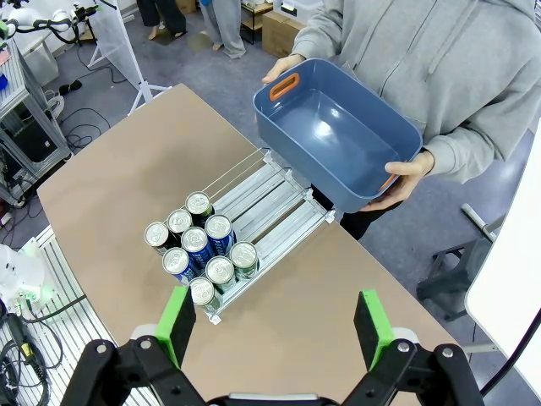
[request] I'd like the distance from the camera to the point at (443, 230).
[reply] 1719 millimeters, roughly.
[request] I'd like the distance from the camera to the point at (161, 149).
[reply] 818 millimeters, roughly.
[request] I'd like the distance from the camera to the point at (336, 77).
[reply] 566 millimeters, roughly.
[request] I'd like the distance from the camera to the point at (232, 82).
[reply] 2110 millimeters, roughly.
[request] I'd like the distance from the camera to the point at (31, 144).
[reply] 1567 millimeters, roughly.
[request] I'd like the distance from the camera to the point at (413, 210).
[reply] 1770 millimeters, roughly.
